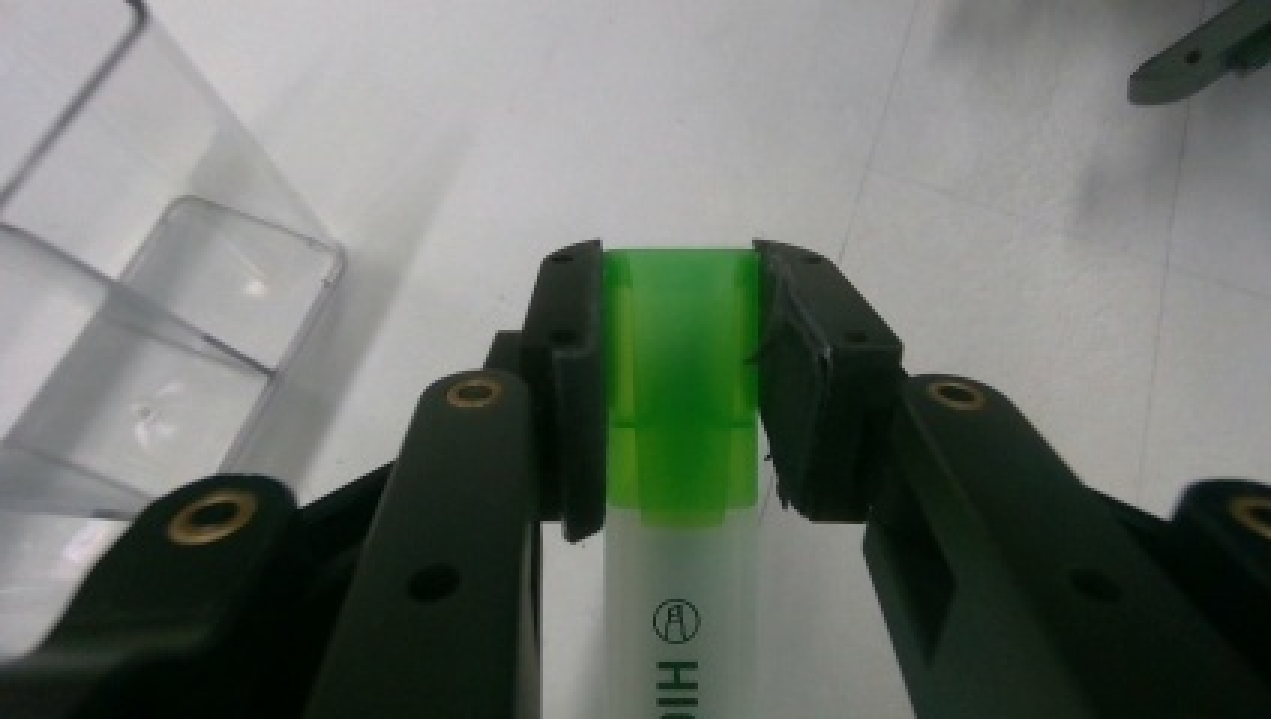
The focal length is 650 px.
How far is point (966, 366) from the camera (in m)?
0.18
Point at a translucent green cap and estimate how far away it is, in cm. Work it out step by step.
Pixel: (681, 292)
Endpoints: (681, 250), (681, 525)
Span in pixels = 525 - 250 = 275 px
Physical span ≈ 4.5 cm
Distance = focal length * physical span / span in pixels = 650 * 4.5 / 275 = 10.6 cm
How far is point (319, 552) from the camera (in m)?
0.07
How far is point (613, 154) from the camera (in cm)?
20.0
